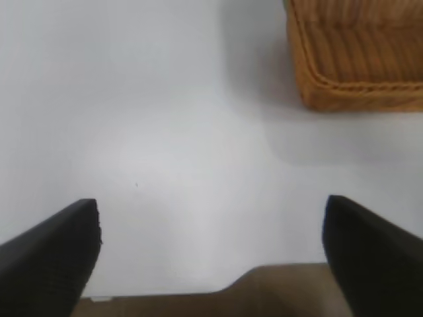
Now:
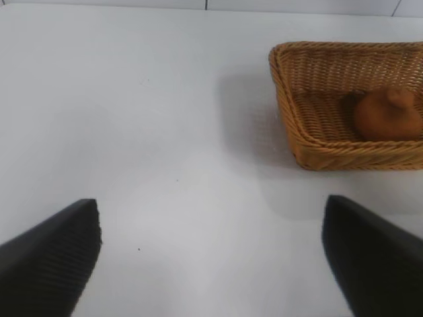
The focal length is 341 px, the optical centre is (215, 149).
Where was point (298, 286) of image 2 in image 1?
[297, 231]
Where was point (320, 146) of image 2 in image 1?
[332, 88]
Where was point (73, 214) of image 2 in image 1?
on the gripper
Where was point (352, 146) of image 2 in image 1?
[367, 88]
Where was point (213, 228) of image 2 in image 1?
[213, 172]
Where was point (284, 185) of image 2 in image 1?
[288, 128]
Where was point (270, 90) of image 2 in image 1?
[279, 18]
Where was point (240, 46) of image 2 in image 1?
out of view
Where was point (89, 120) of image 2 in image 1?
[78, 50]
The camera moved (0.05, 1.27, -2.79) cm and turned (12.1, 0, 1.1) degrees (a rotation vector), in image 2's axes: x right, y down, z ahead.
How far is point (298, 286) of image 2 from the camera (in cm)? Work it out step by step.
Same point in image 1: (297, 231)
Lens distortion: small
Corrected for the turn = (297, 231) rotated by (-12.1, 0, -1.1) degrees = (306, 311)
Shift in y = 311 - 286 = 25 px
Pixels from centre = 311 - 149 = 162 px
Depth = (focal length · move down - pixels from centre · move ahead) / shift = (341 · 1.27 - 162 · (-2.79)) / 25 = (433.07 - (-451.98)) / 25 = 885.05 / 25 = 35.4 cm
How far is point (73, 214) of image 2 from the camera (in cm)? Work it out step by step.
Same point in image 1: it moves with the camera, so can't triangulate
Estimated depth ≈ 10.3 cm
